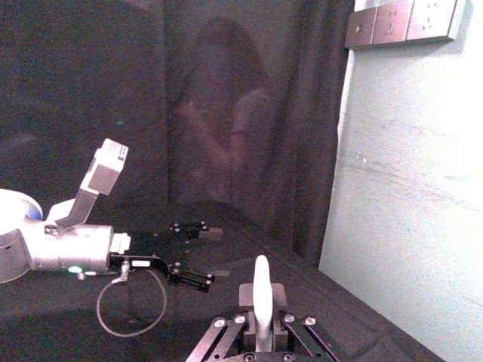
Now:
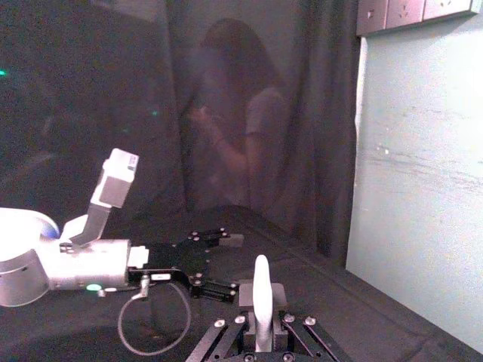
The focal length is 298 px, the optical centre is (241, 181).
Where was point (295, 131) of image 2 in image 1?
[280, 133]
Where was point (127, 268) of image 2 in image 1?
[109, 253]
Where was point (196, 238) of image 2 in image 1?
[177, 229]
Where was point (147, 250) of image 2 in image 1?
[129, 238]
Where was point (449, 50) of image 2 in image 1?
[428, 70]
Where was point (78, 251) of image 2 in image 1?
[62, 234]
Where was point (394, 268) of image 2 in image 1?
[363, 270]
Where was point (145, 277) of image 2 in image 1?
[125, 262]
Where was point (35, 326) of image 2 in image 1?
[11, 305]
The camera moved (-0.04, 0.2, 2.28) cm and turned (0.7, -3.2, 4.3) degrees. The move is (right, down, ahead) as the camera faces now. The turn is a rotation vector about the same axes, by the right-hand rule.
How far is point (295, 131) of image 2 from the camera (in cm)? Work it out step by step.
Same point in image 1: (280, 133)
Lens distortion: small
Corrected for the turn = (280, 133) rotated by (-0.7, 3.2, -4.3) degrees = (293, 133)
Disparity in x = 293 − 295 = -2 px, too small to triangulate
Estimated depth ≈ 84.9 cm
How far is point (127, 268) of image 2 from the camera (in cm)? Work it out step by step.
Same point in image 1: (109, 253)
Lens distortion: small
Corrected for the turn = (109, 253) rotated by (-0.7, 3.2, -4.3) degrees = (134, 264)
Disparity in x = 134 − 127 = 7 px, too small to triangulate
Estimated depth ≈ 34.8 cm
